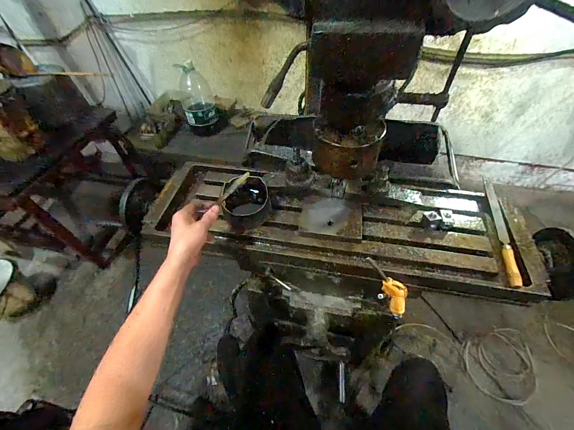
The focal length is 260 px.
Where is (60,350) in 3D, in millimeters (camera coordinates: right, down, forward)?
(-1154, 692, 1329)

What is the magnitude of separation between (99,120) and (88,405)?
60.93 inches

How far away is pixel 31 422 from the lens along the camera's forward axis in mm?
546

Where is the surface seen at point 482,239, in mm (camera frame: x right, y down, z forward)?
(396, 50, 529)

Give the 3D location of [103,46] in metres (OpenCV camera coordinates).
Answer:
(-1.168, -1.074, 1.656)

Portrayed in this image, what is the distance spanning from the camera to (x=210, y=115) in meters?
1.441

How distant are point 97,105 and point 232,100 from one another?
0.959 m

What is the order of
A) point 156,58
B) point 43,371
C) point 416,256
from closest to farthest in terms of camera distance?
point 416,256, point 43,371, point 156,58

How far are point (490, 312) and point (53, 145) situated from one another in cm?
220.4

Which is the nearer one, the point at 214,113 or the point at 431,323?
the point at 431,323

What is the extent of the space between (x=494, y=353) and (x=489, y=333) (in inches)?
3.46

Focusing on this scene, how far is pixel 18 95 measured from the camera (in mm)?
1039

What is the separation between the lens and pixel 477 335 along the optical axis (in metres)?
1.221

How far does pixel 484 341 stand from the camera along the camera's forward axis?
3.933ft

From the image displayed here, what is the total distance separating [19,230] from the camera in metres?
1.398

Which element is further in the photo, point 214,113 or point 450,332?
point 214,113

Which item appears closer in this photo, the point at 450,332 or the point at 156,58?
the point at 450,332

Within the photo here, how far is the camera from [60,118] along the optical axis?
123.4 centimetres

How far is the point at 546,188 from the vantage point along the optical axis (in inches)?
64.31

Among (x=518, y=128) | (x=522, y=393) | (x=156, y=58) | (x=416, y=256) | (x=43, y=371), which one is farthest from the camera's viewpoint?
(x=156, y=58)

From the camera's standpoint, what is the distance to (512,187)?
1.749 m

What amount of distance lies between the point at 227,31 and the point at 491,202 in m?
1.550

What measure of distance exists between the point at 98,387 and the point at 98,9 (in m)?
2.011
